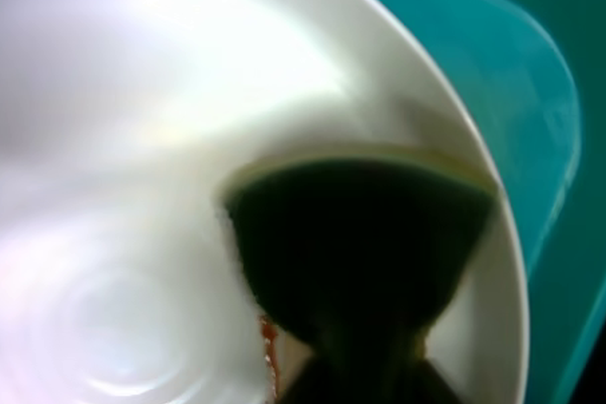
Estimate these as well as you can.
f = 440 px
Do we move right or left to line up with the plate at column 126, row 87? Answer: Left.
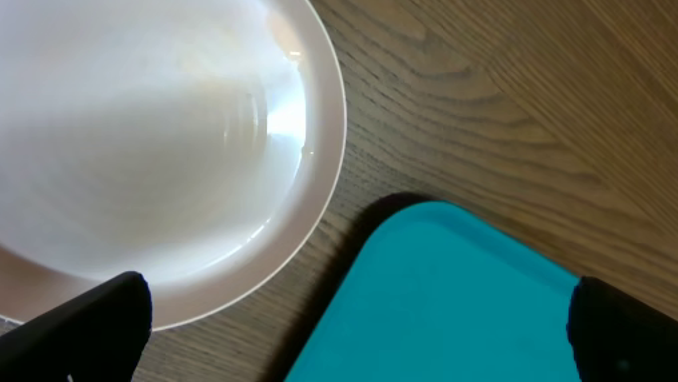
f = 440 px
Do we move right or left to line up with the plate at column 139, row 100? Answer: Left.
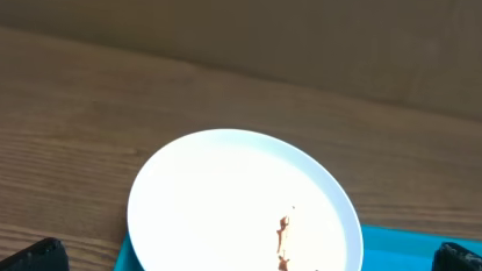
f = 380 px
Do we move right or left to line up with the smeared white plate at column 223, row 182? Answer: Left.
